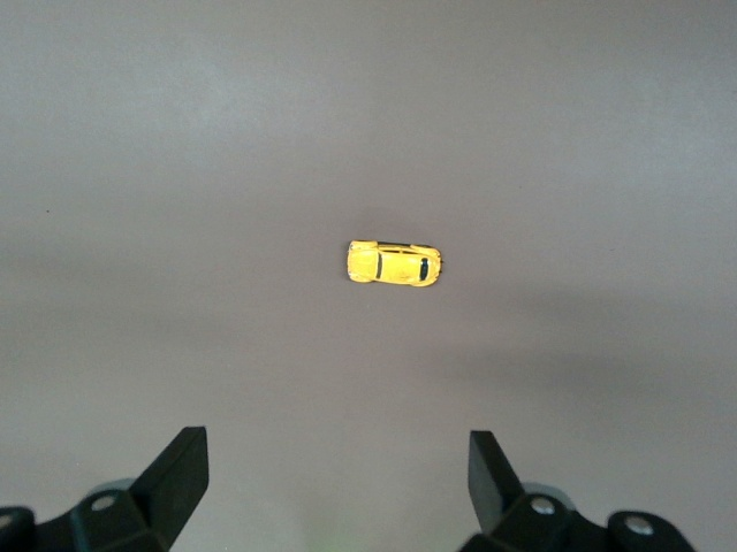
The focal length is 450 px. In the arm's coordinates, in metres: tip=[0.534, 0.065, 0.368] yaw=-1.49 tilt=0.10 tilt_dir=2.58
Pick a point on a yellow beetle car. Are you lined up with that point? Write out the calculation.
Yellow beetle car: at (374, 261)
Going straight down, the gripper lands at: (377, 271)
Gap right in the image ≈ -0.002 m
Gap up in the image ≈ 0.010 m
Image right, in the arm's axes = (cos(yaw), sin(yaw)) = (cos(-1.49), sin(-1.49)) = (0.081, -0.997)
Image up, in the arm's axes = (-sin(yaw), cos(yaw)) = (0.997, 0.081)
Move = gap right · image right + gap up · image up = -0.002 · (0.081, -0.997) + 0.010 · (0.997, 0.081) = (0.010, 0.003) m
Goal = tip + move = (0.534, 0.065) + (0.010, 0.003) = (0.544, 0.068) m
Length of the move = √(0.010² + 0.003²) = 0.010 m
Lined up (within 0.02 m)? 0.010 < 0.02, so yes
